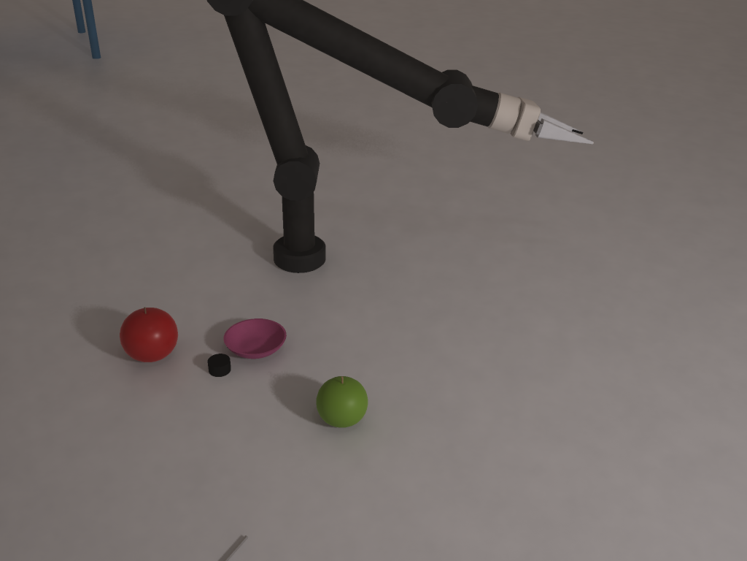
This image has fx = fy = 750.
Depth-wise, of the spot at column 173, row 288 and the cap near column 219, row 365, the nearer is the cap near column 219, row 365.
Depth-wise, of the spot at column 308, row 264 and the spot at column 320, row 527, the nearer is the spot at column 320, row 527.
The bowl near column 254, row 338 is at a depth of 118 centimeters.
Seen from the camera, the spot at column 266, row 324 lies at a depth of 119 centimeters.
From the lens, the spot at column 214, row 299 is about 128 centimeters away.
